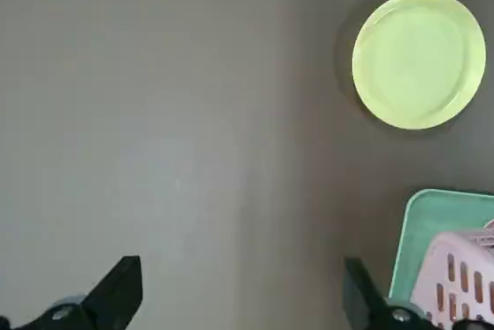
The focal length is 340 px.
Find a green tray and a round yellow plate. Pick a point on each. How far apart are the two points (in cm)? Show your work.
Green tray: at (435, 210), depth ≈ 52.3 cm
Round yellow plate: at (419, 49), depth ≈ 48.4 cm
Gap across the image ≈ 23.9 cm
Depth gap = 52.3 − 48.4 = 3.9 cm
Total distance = √(gap across the image² + depth gap²) = √(23.9² + 3.9²) = 24.2 cm
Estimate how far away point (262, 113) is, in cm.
49.8
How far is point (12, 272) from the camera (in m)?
0.53
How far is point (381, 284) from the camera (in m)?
0.54
